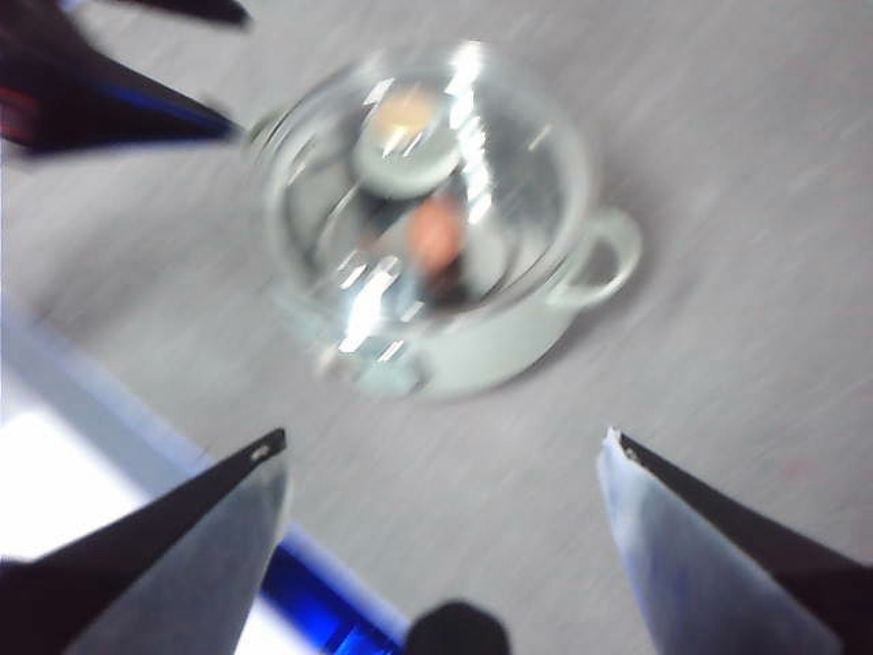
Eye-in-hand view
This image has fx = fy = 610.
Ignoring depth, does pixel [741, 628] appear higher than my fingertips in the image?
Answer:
no
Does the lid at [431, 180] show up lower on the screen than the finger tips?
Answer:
no
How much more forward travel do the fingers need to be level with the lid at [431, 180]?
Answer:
27.6 centimeters
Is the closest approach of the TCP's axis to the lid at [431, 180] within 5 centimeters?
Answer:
yes
